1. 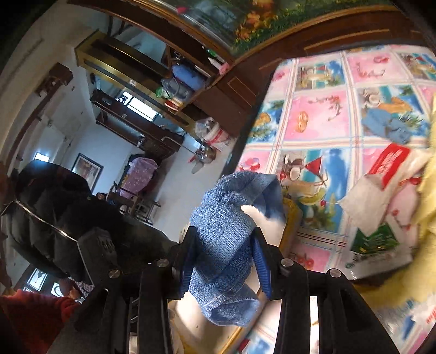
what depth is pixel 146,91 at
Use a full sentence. Pixel 146,91 has a depth from the camera of 1.62 m.
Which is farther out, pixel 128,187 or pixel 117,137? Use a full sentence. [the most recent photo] Comparing how far pixel 128,187 and pixel 117,137 are from the camera, the farther is pixel 117,137.
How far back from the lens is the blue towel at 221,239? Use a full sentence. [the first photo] The depth at the blue towel at 221,239 is 0.11 m.
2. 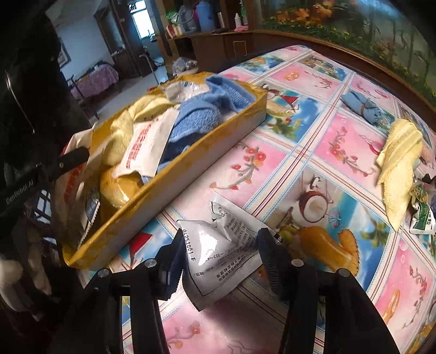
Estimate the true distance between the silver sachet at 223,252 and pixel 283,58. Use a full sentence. As the crow flies, the silver sachet at 223,252 to pixel 283,58 is 0.46 m.
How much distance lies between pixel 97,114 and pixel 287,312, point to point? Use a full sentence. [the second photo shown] Measured point to point, pixel 97,114 and pixel 287,312 are 3.42 m apart.
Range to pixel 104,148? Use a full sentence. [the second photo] Relative to the camera, pixel 104,148 sits at a depth of 0.17 m.
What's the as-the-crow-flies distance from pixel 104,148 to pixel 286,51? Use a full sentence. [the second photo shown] The real-world distance between pixel 104,148 and pixel 286,51 is approximately 0.51 m.
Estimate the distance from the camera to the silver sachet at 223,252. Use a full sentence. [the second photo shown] The camera sees the silver sachet at 223,252 at a depth of 0.10 m.
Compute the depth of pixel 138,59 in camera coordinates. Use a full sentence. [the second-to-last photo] Pixel 138,59 appears at a camera distance of 1.43 m.
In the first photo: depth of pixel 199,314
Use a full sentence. Pixel 199,314 lies at roughly 0.24 m from the camera.
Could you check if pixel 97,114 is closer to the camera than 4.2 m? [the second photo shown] Yep.
